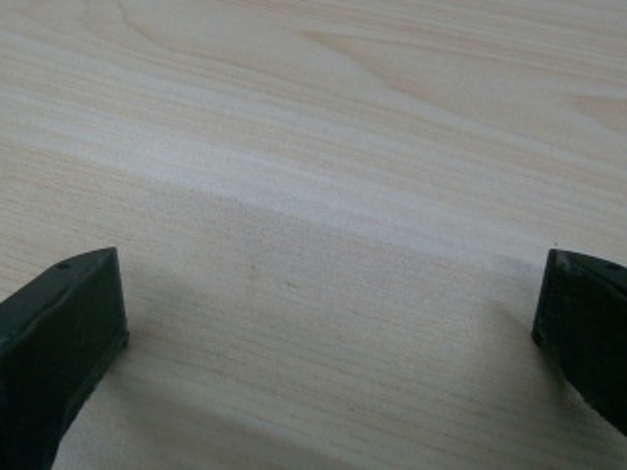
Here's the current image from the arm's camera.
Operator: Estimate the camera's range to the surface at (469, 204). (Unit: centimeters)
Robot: Roughly 11.7 centimeters from the viewpoint.
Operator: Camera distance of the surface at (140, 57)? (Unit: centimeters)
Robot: It's roughly 13.6 centimeters from the lens.
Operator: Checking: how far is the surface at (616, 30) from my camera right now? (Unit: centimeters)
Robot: The depth is 15.2 centimeters.
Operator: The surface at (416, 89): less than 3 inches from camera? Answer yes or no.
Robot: no
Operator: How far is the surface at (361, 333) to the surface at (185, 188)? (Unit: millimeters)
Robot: That's roughly 60 millimeters.
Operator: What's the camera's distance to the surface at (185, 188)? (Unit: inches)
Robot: Close to 4.5 inches.
